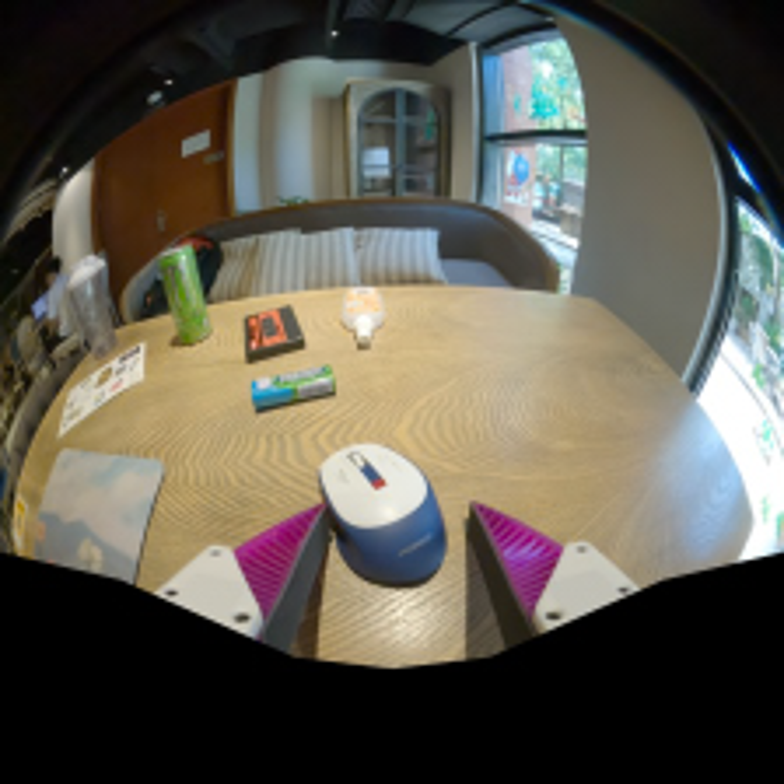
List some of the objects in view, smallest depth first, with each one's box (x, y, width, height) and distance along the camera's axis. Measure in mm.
- blue green tube package: [252, 364, 84, 46]; 275 mm
- green can: [158, 245, 52, 101]; 320 mm
- black and red cassette: [245, 304, 59, 60]; 376 mm
- small white bottle: [343, 287, 42, 59]; 407 mm
- striped pillow: [259, 228, 101, 66]; 1079 mm
- striped pillow: [357, 228, 91, 59]; 1083 mm
- striped pillow: [206, 228, 92, 76]; 1107 mm
- gray sofa: [119, 200, 441, 122]; 1267 mm

